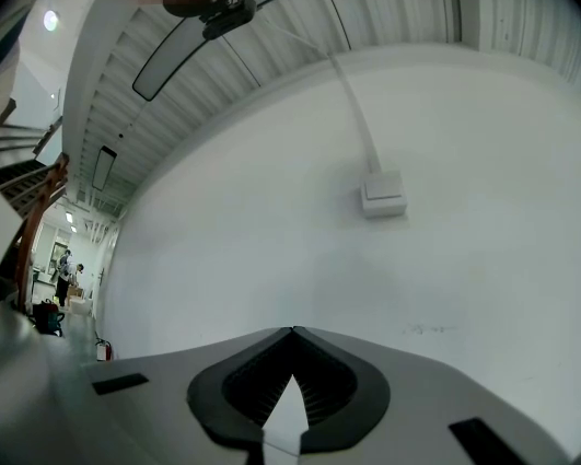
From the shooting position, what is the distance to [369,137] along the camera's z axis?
1.373 ft

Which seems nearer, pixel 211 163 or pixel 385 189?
pixel 385 189

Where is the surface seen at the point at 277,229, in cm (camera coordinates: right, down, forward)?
(-3.5, -0.9, 43.8)

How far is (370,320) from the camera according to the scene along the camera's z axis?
10.37 inches

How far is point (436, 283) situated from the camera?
0.233 metres

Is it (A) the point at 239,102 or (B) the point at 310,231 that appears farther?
(A) the point at 239,102

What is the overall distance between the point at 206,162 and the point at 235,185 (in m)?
0.426

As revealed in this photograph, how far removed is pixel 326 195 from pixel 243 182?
0.336 metres

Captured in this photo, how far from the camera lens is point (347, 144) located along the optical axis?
0.442 meters

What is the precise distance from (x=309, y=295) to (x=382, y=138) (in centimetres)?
46.0

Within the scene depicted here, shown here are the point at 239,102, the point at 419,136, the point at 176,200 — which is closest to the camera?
the point at 419,136

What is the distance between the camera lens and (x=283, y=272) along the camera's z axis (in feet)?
1.248

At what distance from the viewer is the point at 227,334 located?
382 mm

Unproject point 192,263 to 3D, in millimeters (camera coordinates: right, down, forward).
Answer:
(-375, 111, 569)

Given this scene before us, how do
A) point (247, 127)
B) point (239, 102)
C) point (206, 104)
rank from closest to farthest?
point (247, 127) → point (239, 102) → point (206, 104)

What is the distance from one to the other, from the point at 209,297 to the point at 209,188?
1.585 feet

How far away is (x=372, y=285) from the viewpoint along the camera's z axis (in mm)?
286

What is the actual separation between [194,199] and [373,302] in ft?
2.761

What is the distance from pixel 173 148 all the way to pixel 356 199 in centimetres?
221.0

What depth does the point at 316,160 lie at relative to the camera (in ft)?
1.540

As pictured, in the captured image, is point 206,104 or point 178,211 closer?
point 178,211

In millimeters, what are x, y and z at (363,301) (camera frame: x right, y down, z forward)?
(140, 130, 282)

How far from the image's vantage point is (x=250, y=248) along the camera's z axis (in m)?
0.457
